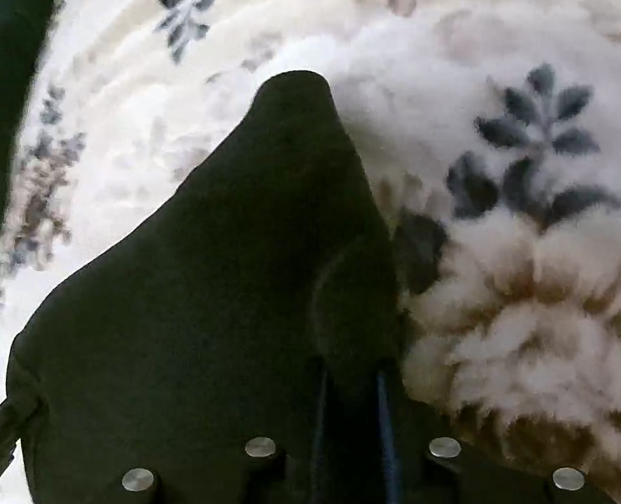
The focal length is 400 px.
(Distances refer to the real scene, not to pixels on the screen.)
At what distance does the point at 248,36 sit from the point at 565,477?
0.762 ft

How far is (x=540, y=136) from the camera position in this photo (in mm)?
117

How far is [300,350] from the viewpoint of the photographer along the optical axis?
12.8 cm

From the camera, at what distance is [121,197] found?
235 mm

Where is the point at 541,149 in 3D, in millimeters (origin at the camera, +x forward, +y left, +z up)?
(117, -77, 36)

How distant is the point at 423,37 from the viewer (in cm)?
14.5

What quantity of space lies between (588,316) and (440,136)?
0.082 metres

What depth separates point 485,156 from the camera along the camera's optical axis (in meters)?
0.128

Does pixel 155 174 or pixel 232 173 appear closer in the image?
pixel 232 173

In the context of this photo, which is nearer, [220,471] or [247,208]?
[220,471]

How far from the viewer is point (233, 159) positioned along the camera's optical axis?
14.7 centimetres

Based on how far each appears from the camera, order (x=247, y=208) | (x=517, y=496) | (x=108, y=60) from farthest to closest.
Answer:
(x=108, y=60) > (x=247, y=208) > (x=517, y=496)

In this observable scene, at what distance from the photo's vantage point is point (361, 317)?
0.122 metres

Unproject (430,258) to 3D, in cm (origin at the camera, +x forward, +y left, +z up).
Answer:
(13.6, -4.1, -0.2)

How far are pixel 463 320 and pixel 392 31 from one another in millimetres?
123

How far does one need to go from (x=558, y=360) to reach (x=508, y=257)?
38mm

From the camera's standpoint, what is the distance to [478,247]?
127 mm

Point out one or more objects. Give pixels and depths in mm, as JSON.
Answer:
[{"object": "blanket", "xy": [551, 17], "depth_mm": 115}]
